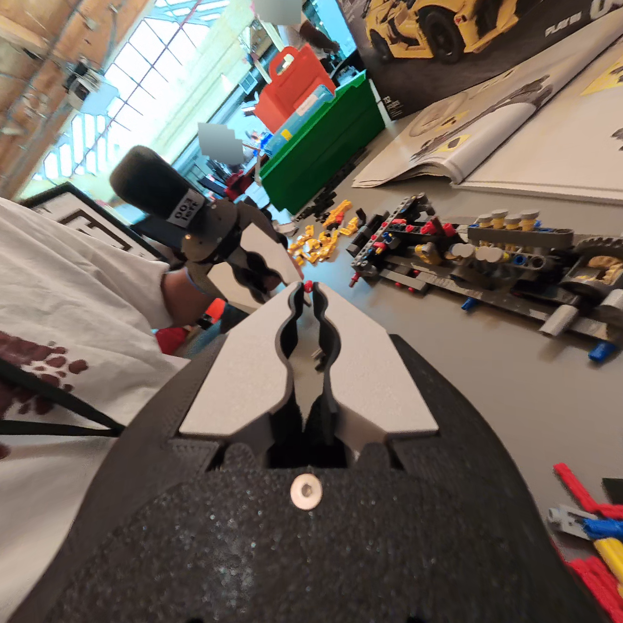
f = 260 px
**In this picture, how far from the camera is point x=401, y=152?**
About 40.1 cm from the camera.

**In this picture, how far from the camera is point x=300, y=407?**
About 22.0 cm from the camera.

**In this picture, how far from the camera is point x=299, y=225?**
About 53.1 cm from the camera.

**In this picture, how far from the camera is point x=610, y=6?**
About 23.9 cm from the camera.

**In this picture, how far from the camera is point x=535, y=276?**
About 14.0 cm from the camera.

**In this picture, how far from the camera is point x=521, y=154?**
About 22.1 cm from the camera.

